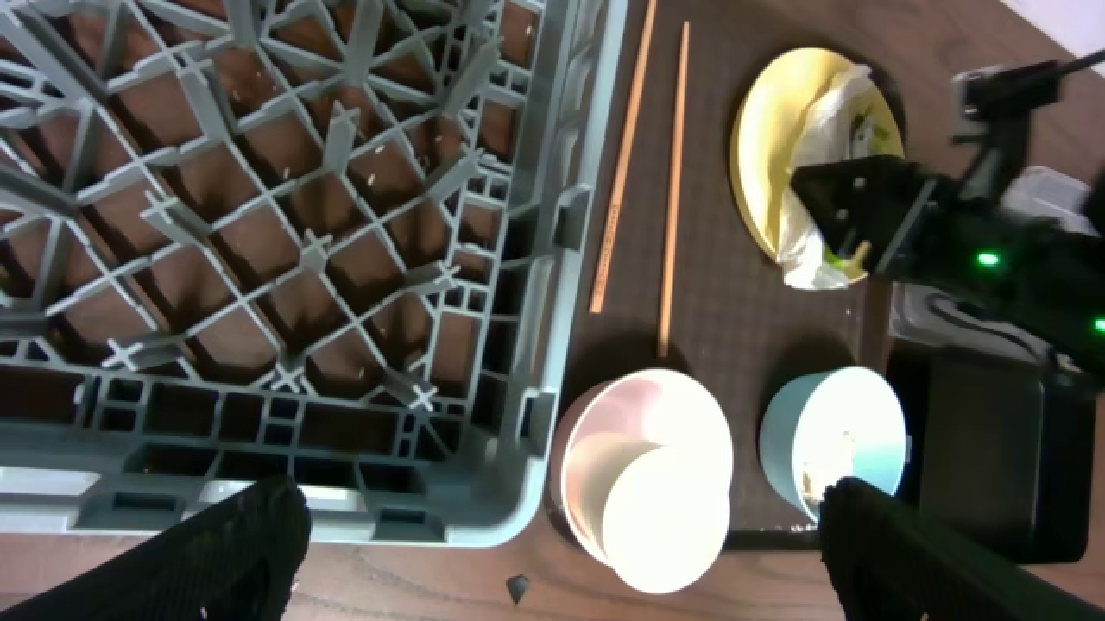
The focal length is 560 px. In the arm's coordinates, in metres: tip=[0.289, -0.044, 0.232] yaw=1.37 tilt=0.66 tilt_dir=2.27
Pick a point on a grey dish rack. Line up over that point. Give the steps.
Grey dish rack: at (140, 437)
Going straight down, the gripper lands at: (369, 389)
Gap right in the picture ≈ -0.101 m
Gap up in the picture ≈ -0.019 m
Picture right, in the arm's axes = (cos(yaw), sin(yaw)) = (cos(1.37), sin(1.37)) = (0.199, 0.980)
Picture up, in the arm's axes = (-sin(yaw), cos(yaw)) = (-0.980, 0.199)
Move = gap right × picture right + gap up × picture up = -0.101 × (0.199, 0.980) + (-0.019) × (-0.980, 0.199) = (-0.001, -0.103) m
Target = tip + move = (0.289, -0.044) + (-0.001, -0.103) = (0.288, -0.147) m
Distance to move = √((-0.001)² + (-0.103)²) = 0.103 m
Lined up before the move (within 0.02 m)? 0.103 ≥ 0.02, so no
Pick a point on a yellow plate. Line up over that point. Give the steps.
Yellow plate: at (791, 83)
Going straight down, the gripper lands at: (369, 389)
Gap right in the picture ≈ 0.305 m
Gap up in the picture ≈ 0.224 m
Picture right, in the arm's axes = (cos(yaw), sin(yaw)) = (cos(1.37), sin(1.37)) = (0.199, 0.980)
Picture up, in the arm's axes = (-sin(yaw), cos(yaw)) = (-0.980, 0.199)
Move = gap right × picture right + gap up × picture up = 0.305 × (0.199, 0.980) + 0.224 × (-0.980, 0.199) = (-0.159, 0.343) m
Target = tip + move = (0.289, -0.044) + (-0.159, 0.343) = (0.130, 0.299) m
Distance to move = √((-0.159)² + 0.343²) = 0.378 m
Lined up before the move (within 0.02 m)? 0.378 ≥ 0.02, so no
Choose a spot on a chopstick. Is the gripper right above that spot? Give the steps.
Chopstick: at (681, 85)
Going straight down, the gripper lands at: (369, 389)
Gap right in the picture ≈ 0.206 m
Gap up in the picture ≈ 0.206 m
Picture right, in the arm's axes = (cos(yaw), sin(yaw)) = (cos(1.37), sin(1.37)) = (0.199, 0.980)
Picture up, in the arm's axes = (-sin(yaw), cos(yaw)) = (-0.980, 0.199)
Move = gap right × picture right + gap up × picture up = 0.206 × (0.199, 0.980) + 0.206 × (-0.980, 0.199) = (-0.161, 0.243) m
Target = tip + move = (0.289, -0.044) + (-0.161, 0.243) = (0.128, 0.199) m
Distance to move = √((-0.161)² + 0.243²) = 0.291 m
Lined up (within 0.02 m)? 0.291 ≥ 0.02, so no
